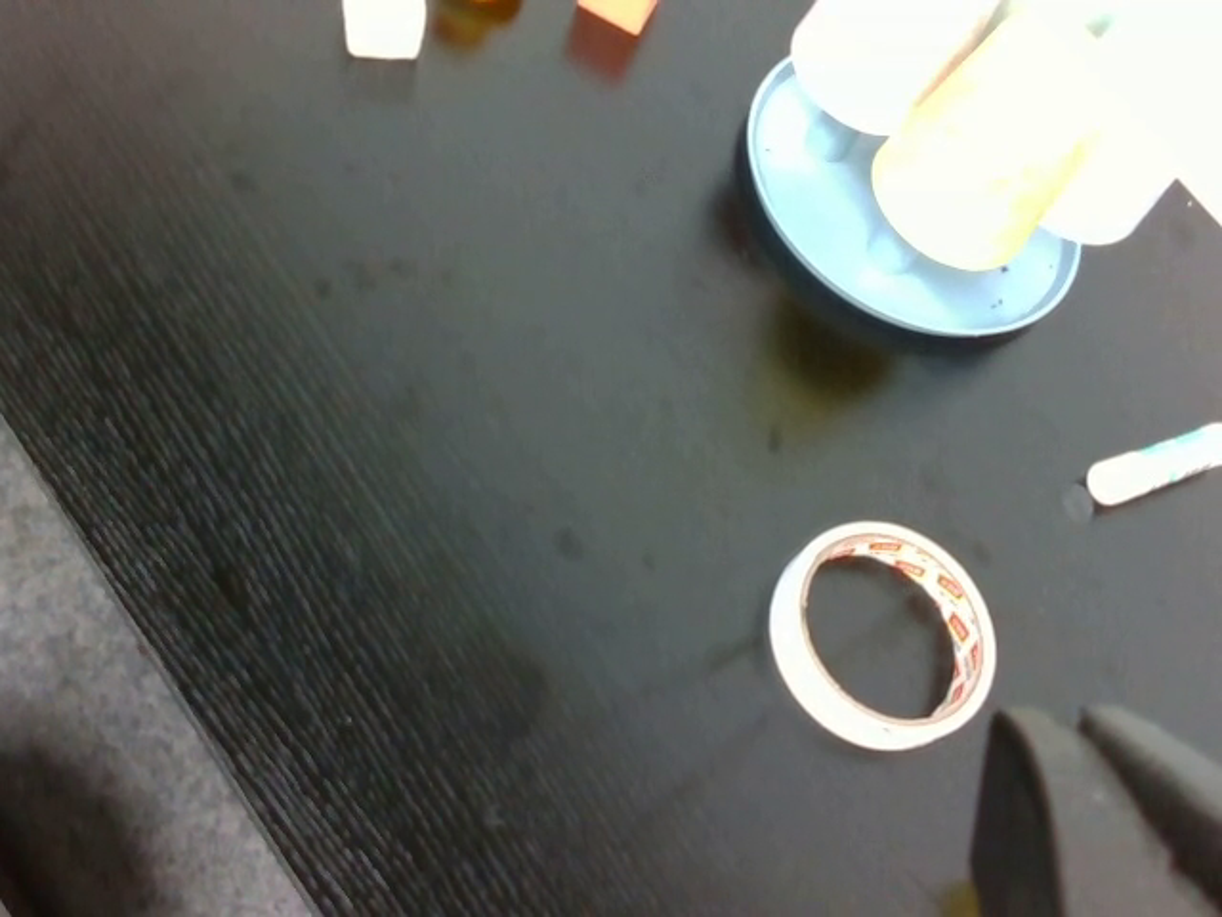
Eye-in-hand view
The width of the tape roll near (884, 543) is 9.1 cm.
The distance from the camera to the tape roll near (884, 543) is 48.8 cm.
